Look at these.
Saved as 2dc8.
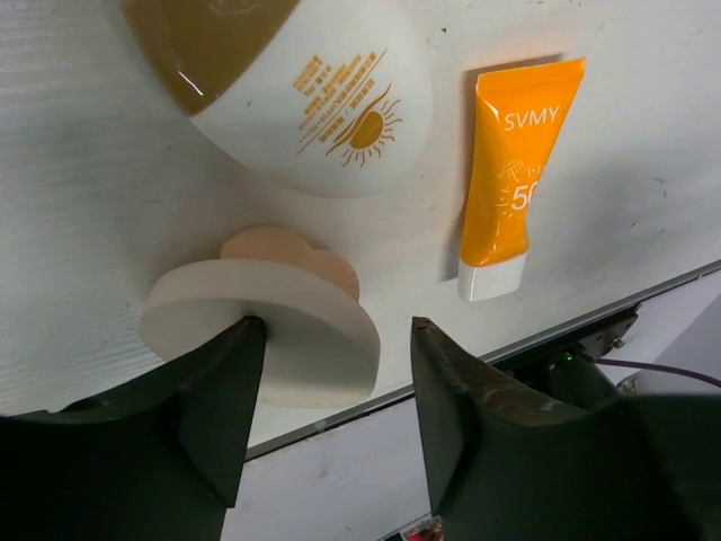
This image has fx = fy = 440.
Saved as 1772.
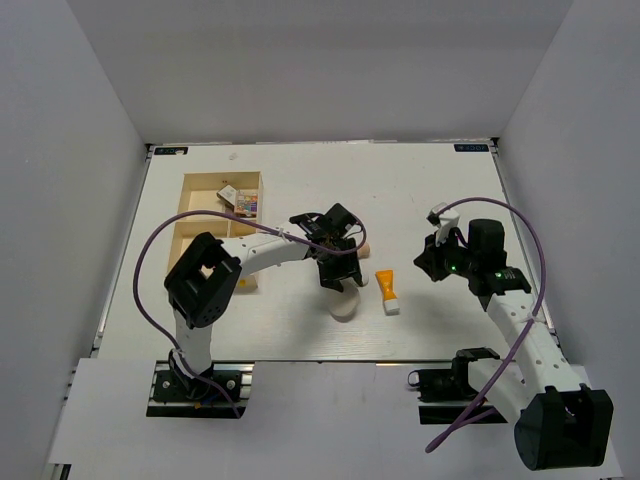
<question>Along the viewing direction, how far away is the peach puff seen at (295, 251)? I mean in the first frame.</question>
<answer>0.156 metres</answer>
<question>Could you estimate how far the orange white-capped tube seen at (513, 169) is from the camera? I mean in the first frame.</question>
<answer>0.171 metres</answer>
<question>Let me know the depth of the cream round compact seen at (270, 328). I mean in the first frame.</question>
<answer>0.141 metres</answer>
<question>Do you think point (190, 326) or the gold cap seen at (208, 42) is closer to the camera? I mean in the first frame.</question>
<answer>The gold cap seen at (208, 42)</answer>
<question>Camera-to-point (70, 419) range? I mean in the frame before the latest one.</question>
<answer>0.059 metres</answer>
